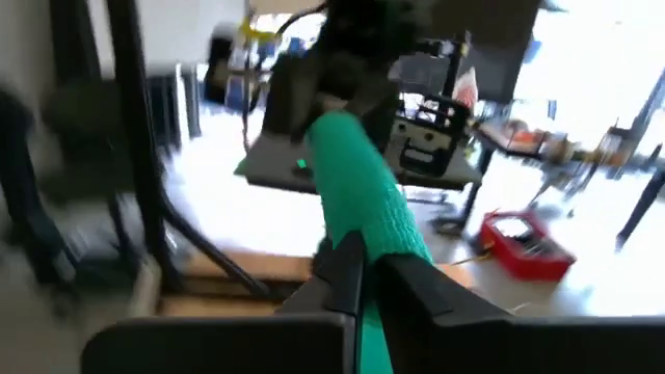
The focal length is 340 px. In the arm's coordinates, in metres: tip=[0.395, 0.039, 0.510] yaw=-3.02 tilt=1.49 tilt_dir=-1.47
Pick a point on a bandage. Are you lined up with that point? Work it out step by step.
Bandage: pixel (357, 197)
Where the gripper would land if lowered vertically: (371, 245)
Offset right in the picture ≈ -0.006 m
Offset up in the picture ≈ 0.007 m
Picture right, in the arm's axes = (cos(yaw), sin(yaw)) = (cos(-3.02), sin(-3.02)) = (-0.993, -0.121)
Picture up, in the arm's axes = (-sin(yaw), cos(yaw)) = (0.121, -0.993)
Move = offset right × picture right + offset up × picture up = -0.006 × (-0.993, -0.121) + 0.007 × (0.121, -0.993) = (0.007, -0.006) m
Target = tip + move = (0.395, 0.039) + (0.007, -0.006) = (0.402, 0.033) m
Length of the move = √(0.007² + (-0.006)²) = 0.009 m
Lined up (within 0.02 m)? 0.009 < 0.02, so yes
